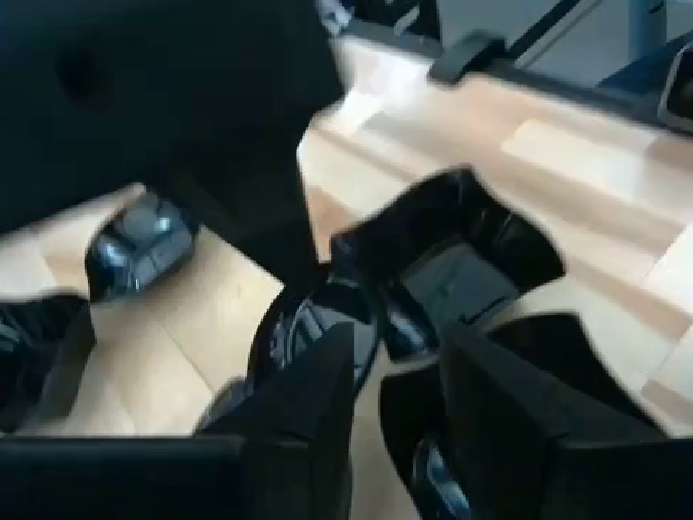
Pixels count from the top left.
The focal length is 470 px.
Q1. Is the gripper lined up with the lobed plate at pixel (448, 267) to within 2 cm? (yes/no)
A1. No

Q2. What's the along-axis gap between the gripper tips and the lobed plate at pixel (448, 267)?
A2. I'd say 14.1 cm.

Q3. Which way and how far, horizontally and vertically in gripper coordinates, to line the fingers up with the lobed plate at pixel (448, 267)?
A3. You'd move 3.9 cm right and 3.3 cm down.

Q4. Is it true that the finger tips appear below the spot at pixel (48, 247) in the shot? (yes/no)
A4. Yes.

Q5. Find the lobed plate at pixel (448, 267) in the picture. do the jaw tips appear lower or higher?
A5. In the picture, the jaw tips appear lower than the lobed plate at pixel (448, 267).

